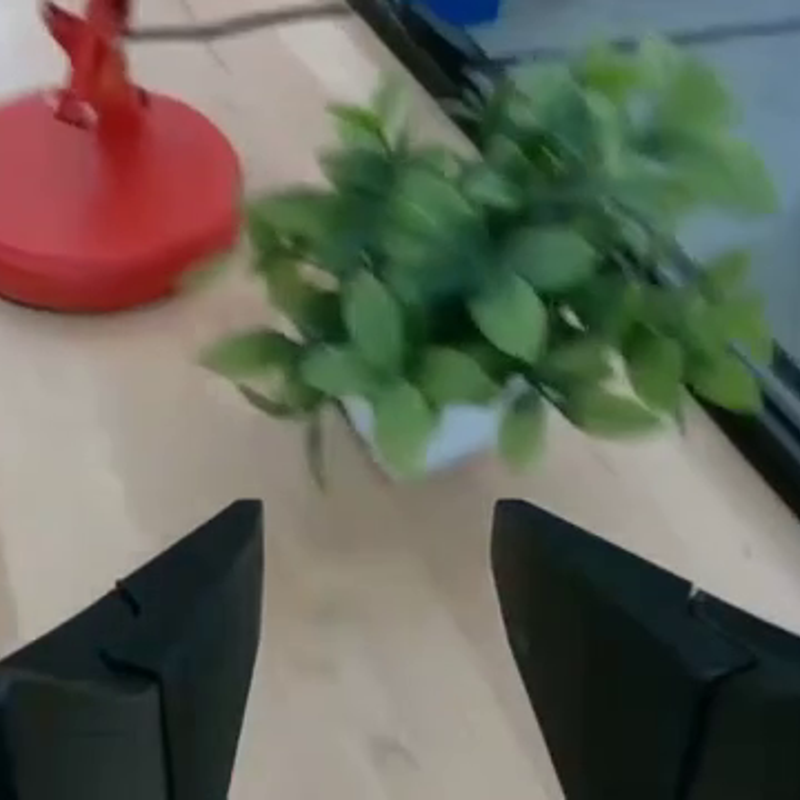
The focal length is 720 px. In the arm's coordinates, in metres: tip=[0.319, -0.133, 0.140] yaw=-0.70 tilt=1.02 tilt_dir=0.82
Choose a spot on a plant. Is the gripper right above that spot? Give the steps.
Plant: at (483, 276)
Where the gripper would land: (299, 750)
Gap right in the image ≈ 0.034 m
Gap up in the image ≈ 0.079 m
Image right, in the arm's axes = (cos(yaw), sin(yaw)) = (cos(-0.70), sin(-0.70)) = (0.765, -0.644)
Image up, in the arm's axes = (-sin(yaw), cos(yaw)) = (0.644, 0.765)
Move = gap right × image right + gap up × image up = 0.034 × (0.765, -0.644) + 0.079 × (0.644, 0.765) = (0.077, 0.039) m
Target = tip + move = (0.319, -0.133) + (0.077, 0.039) = (0.396, -0.094) m
Distance to move = √(0.077² + 0.039²) = 0.086 m
Lined up (within 0.02 m)? 0.086 ≥ 0.02, so no
